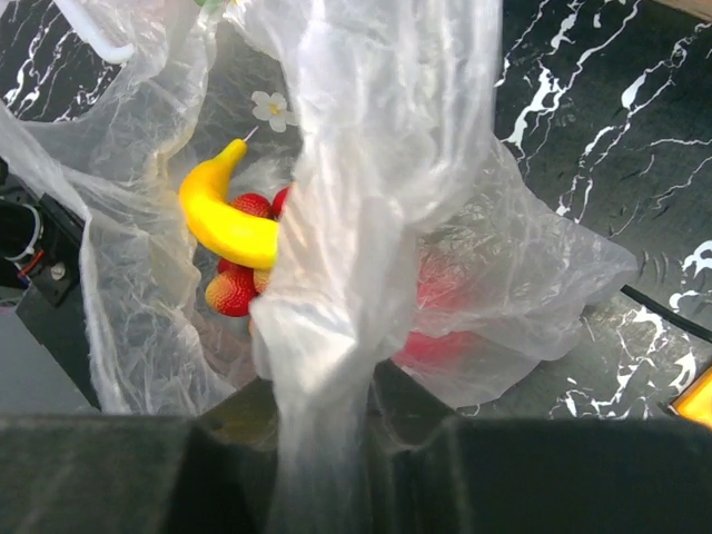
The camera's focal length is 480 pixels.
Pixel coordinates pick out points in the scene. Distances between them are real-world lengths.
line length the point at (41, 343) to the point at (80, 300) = 69 millimetres.
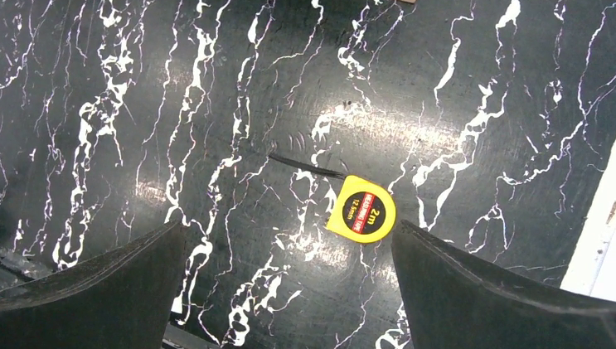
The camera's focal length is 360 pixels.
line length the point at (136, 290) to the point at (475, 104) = 323 millimetres.
